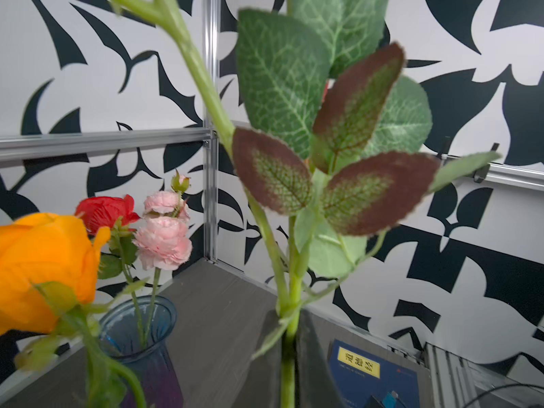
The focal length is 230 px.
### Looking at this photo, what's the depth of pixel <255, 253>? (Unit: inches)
Roughly 31.4 in from the viewpoint.

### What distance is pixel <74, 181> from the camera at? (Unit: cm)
I'd say 48.2 cm.

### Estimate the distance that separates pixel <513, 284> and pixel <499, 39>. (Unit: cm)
About 46.5 cm, straight-line.

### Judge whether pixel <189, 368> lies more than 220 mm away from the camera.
Yes.

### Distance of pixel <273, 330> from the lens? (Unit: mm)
Depth: 80 mm.

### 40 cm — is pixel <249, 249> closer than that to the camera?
No.

